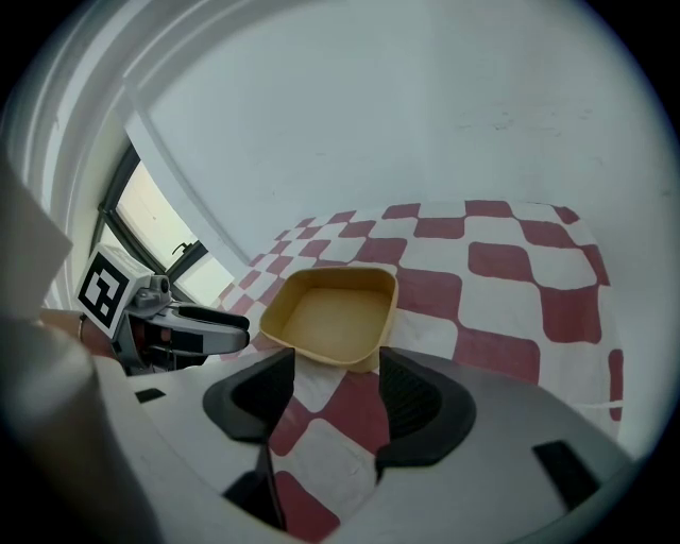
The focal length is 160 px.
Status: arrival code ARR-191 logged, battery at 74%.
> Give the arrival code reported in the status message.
ARR-191
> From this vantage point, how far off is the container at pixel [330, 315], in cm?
Around 17.1 cm.
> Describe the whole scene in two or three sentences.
A wide-angle view looks past dark gripper fingers at an empty yellow container resting on a red and white checkered surface. A second gripper carrying a black and white square marker reaches in from the left. Behind them are a plain pale wall and a dark-framed window or door.
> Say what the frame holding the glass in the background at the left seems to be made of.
It looks like dark painted metal.
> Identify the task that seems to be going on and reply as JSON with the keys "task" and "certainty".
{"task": "using two grippers to handle or approach an open yellow container on a checkered surface", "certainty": "low"}
